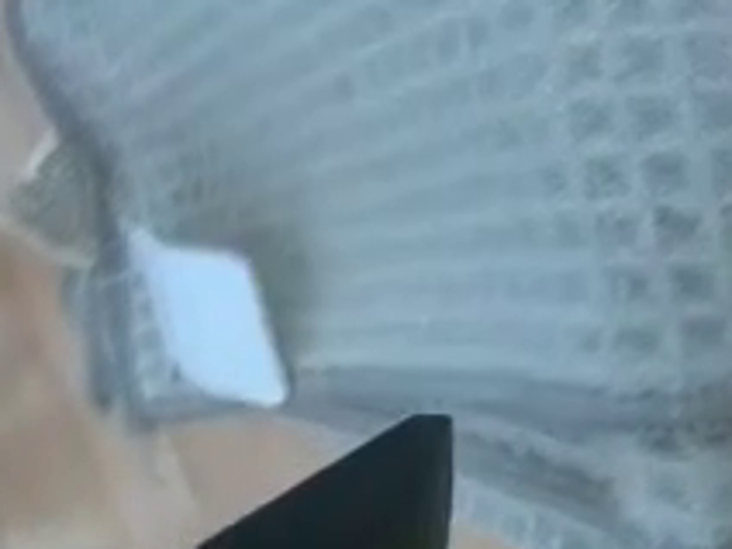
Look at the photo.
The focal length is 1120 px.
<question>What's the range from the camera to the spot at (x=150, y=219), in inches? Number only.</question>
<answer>9.8</answer>
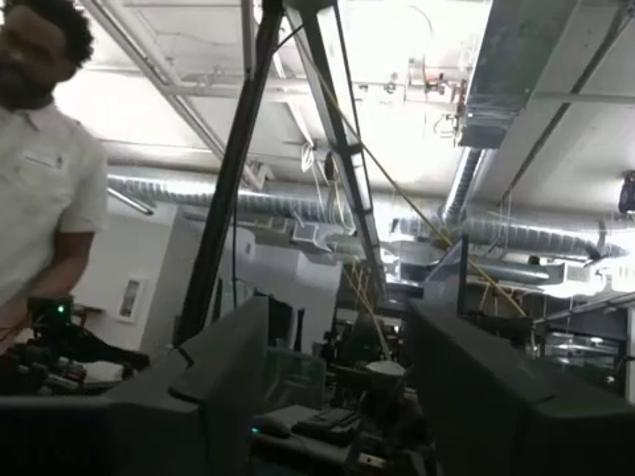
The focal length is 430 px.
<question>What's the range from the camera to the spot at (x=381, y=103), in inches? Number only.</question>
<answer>118.8</answer>
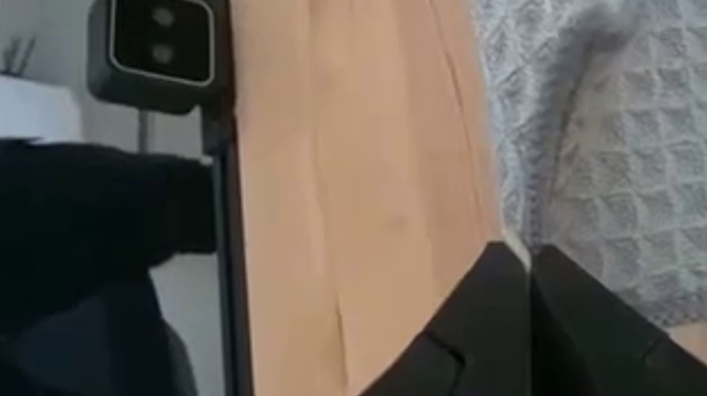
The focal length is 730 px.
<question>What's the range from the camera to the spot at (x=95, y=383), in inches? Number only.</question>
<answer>35.9</answer>
